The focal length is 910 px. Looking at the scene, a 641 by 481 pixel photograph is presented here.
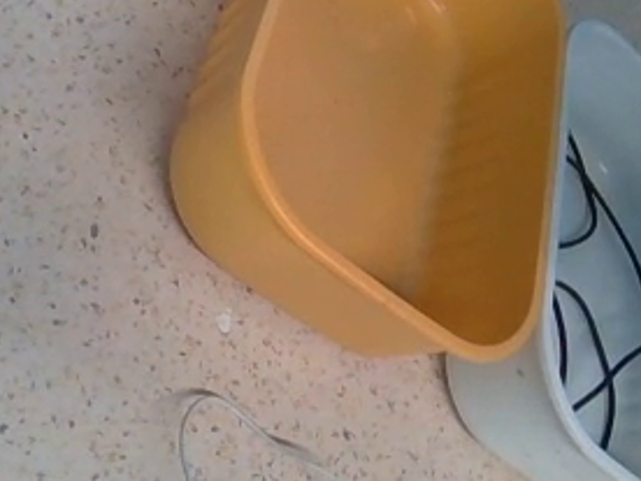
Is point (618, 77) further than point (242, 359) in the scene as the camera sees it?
Yes

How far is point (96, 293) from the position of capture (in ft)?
1.023

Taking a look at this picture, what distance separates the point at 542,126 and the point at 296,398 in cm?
17.5

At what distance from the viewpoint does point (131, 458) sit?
0.999 feet

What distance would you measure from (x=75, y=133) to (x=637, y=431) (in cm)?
34.3

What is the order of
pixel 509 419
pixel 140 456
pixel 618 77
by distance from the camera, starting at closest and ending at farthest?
pixel 140 456, pixel 509 419, pixel 618 77

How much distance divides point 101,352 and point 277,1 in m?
0.138

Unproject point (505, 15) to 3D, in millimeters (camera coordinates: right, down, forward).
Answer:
(95, -118, 482)

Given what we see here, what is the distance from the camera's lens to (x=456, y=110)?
0.479m

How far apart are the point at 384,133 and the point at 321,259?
0.508 feet

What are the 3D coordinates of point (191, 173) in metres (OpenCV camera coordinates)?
(-0.047, -0.024, 0.325)

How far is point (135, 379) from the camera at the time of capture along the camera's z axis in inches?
12.37

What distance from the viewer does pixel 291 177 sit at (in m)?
0.392

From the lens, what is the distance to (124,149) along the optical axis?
33.6 centimetres

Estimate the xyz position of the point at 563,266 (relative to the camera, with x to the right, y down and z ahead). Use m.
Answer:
(0.133, 0.014, 0.522)

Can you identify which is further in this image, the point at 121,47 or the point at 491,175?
the point at 491,175

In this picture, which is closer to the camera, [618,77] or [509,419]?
[509,419]

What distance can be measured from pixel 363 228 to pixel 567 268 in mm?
163

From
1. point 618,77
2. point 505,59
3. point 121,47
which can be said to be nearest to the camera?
point 121,47

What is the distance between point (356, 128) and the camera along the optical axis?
0.431 m

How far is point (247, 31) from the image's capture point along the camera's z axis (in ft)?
1.058

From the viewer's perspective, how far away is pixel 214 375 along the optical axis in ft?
1.109

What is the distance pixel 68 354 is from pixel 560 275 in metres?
0.309
